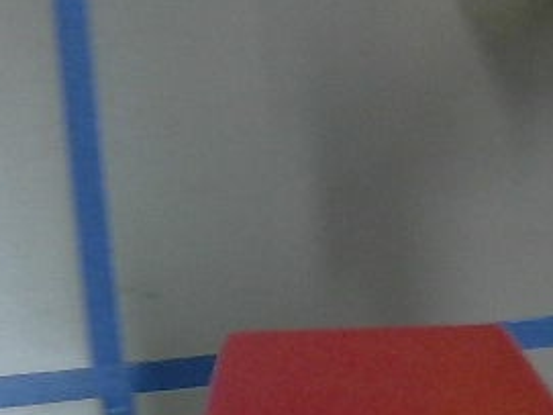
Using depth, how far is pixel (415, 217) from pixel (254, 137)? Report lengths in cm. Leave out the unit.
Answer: 5.2
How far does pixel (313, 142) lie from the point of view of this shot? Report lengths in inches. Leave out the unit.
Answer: 10.5
